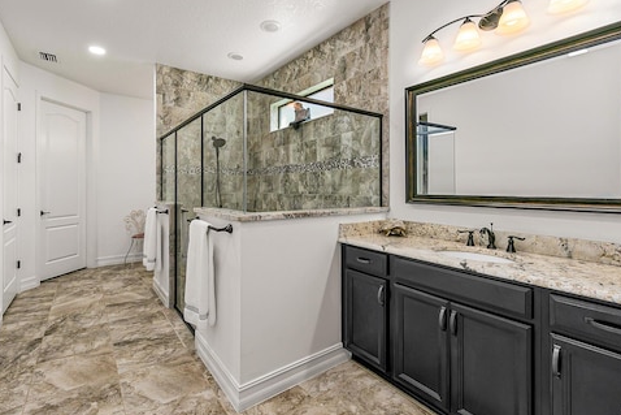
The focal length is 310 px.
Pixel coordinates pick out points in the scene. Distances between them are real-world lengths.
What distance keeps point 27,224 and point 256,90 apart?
3629 millimetres

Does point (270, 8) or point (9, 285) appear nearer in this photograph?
point (270, 8)

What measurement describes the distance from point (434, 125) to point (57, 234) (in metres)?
4.84

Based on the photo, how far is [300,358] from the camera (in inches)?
81.9

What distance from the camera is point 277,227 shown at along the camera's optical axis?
74.8 inches

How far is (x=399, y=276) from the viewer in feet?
6.26

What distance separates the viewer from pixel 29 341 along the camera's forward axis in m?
2.37

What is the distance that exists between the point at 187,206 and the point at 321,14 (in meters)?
2.09

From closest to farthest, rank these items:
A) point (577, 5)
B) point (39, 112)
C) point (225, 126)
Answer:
point (577, 5) < point (225, 126) < point (39, 112)

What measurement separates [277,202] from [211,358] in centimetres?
125

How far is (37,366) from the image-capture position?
2.06m

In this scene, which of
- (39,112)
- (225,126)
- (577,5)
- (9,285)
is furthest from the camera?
(39,112)

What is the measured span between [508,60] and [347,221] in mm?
1389

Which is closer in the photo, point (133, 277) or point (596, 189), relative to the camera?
point (596, 189)

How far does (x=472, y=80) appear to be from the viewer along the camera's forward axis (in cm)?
208

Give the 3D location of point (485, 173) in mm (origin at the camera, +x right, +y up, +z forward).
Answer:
(1094, 223, 2075)

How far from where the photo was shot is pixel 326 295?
7.22 feet

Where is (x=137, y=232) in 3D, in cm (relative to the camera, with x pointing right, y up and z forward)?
(-286, -40, 488)

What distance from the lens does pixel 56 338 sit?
2.43 meters

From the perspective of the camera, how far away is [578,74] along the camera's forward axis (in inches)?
66.6

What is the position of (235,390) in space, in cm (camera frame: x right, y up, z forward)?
(-44, -104, 181)

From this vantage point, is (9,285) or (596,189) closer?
(596,189)

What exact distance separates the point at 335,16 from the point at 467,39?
47.2 inches
